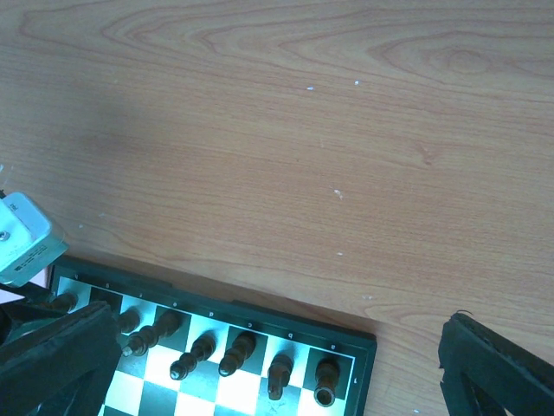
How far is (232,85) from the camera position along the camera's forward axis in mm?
278

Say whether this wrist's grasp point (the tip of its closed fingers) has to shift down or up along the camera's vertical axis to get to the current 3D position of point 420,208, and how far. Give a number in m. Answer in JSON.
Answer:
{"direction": "up", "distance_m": 0.033}

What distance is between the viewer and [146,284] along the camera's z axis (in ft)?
0.904

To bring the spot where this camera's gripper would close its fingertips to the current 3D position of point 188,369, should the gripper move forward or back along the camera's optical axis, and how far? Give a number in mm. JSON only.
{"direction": "forward", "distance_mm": 129}

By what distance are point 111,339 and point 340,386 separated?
200 millimetres

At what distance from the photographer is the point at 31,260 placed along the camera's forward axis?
7.65 inches

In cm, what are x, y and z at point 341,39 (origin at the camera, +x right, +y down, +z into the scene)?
(4.9, -12.9, 26.0)

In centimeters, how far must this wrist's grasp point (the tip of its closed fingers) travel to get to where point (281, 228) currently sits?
17.4

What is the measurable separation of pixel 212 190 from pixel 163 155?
5.5 centimetres

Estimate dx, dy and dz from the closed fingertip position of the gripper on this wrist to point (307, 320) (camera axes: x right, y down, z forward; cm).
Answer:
(2.2, 5.2, 16.2)

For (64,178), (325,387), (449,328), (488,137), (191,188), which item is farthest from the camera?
(64,178)

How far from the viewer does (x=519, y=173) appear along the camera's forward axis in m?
0.234

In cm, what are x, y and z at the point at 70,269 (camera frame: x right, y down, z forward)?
(-17.9, 5.3, 29.1)

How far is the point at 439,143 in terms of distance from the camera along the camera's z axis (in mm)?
245

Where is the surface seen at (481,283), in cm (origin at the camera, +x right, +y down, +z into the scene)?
(14.5, 5.4, 23.8)

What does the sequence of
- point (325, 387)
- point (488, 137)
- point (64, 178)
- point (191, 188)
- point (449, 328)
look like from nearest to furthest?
point (449, 328) < point (325, 387) < point (488, 137) < point (191, 188) < point (64, 178)

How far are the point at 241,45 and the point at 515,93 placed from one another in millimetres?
208

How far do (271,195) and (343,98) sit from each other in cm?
9.3

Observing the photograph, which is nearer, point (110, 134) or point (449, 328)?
point (449, 328)

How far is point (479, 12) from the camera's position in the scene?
0.240 metres

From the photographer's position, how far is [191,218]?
0.284m

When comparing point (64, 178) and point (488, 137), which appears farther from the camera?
point (64, 178)

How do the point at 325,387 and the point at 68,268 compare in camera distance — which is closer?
the point at 325,387

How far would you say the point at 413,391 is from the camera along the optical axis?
0.810 ft

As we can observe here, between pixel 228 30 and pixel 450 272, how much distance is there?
0.256 m

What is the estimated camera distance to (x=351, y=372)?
9.48 inches
